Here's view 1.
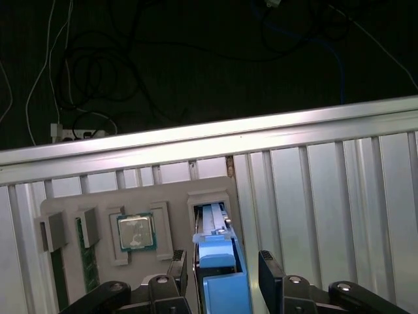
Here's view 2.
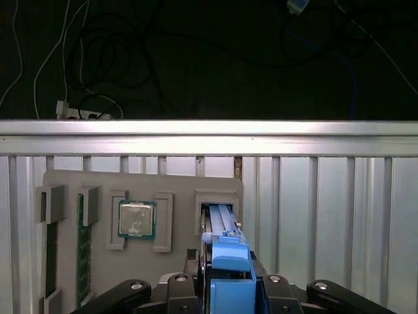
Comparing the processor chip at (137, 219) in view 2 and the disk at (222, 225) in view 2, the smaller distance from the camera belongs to the disk.
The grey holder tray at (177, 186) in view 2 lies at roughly 268 mm from the camera.
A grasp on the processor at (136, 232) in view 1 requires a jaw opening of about 36 mm.
